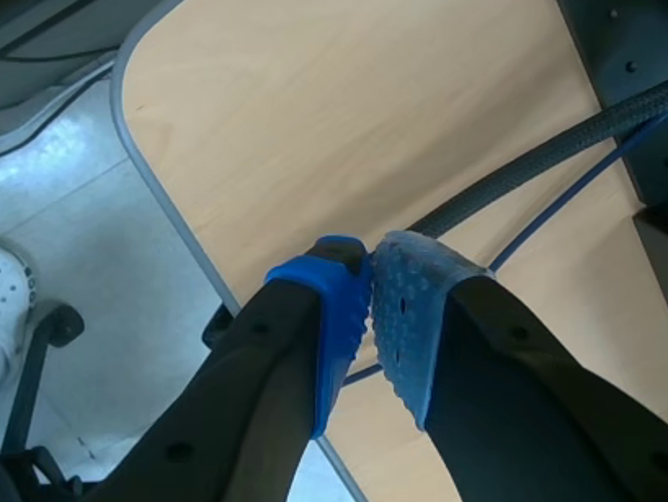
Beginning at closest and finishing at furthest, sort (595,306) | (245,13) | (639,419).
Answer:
(639,419), (245,13), (595,306)

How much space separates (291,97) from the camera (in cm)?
35.2

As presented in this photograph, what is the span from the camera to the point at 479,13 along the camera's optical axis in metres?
0.345

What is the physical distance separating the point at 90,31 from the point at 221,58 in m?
0.425

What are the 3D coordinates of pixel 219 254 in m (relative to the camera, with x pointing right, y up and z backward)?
(-0.068, -0.002, -0.378)

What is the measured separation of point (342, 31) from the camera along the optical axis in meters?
0.343

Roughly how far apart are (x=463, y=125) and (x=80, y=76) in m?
0.835

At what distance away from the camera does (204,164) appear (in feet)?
1.181

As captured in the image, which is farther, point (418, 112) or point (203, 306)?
point (203, 306)

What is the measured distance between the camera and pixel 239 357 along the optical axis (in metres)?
0.083

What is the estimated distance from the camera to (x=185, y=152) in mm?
357

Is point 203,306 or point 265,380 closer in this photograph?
point 265,380

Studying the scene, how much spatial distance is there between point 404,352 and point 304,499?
126.4 cm

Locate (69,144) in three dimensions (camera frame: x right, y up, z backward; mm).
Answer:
(-442, 178, -1052)

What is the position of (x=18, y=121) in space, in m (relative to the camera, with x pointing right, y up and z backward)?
(-0.514, 0.211, -1.022)

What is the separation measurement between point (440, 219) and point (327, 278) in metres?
0.258

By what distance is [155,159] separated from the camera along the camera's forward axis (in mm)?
357

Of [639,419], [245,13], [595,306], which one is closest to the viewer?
[639,419]

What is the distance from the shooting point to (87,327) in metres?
1.155

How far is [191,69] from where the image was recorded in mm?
343

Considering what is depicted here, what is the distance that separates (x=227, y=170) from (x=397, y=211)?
10.1cm

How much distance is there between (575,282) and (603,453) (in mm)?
354

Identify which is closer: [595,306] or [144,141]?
[144,141]
